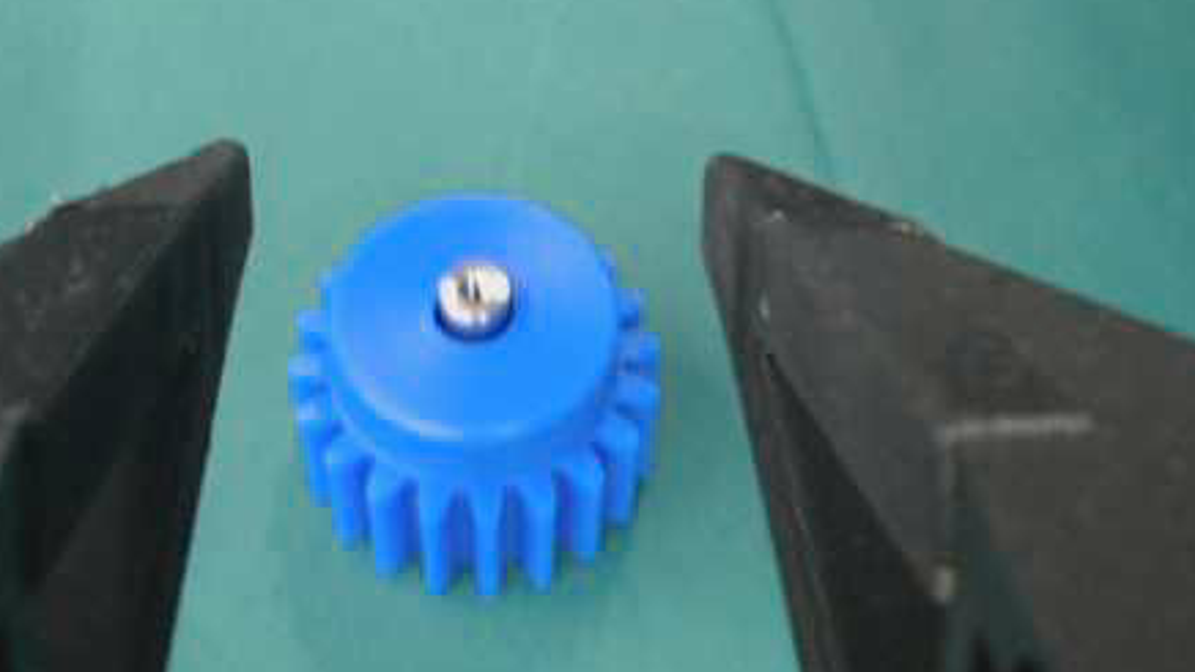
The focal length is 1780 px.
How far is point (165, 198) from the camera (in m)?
0.134
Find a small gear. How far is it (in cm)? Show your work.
Pixel: (472, 374)
Opposite edges: (475, 196), (475, 580)
Size in pixels = 580 - 196 = 384 px
True size ~ 6.7 cm
Distance from the camera = focal length * true size / size in pixels = 1780 * 6.7 / 384 = 31.1 cm
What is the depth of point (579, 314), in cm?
29.8
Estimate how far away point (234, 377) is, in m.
0.342
